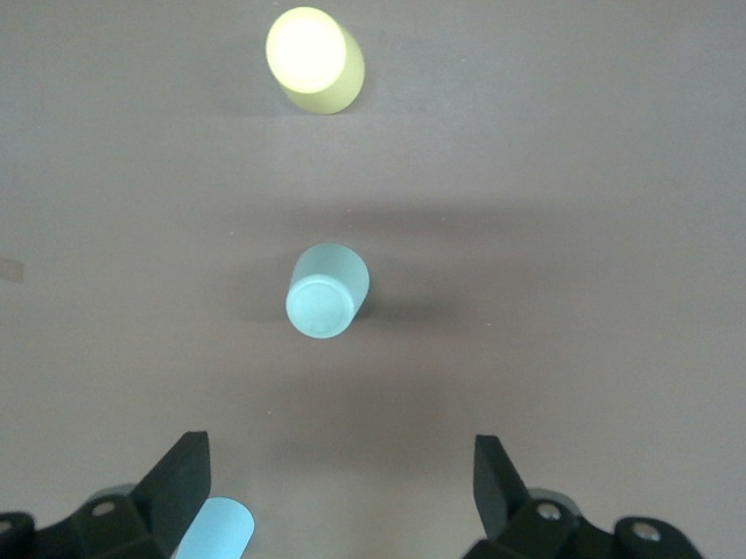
Q1. How far must the arm move sideways so the gripper is aligned with the yellow cup? Tell me briefly.
A1. My estimate is 1.2 inches to the left.

Q2. Range to the yellow cup? Tell me briefly.
A2. 12.5 inches.

Q3. Should the gripper go up or down in the onboard camera view so it's aimed squarely at the yellow cup? Tell me briefly.
A3. Up, toward the yellow cup.

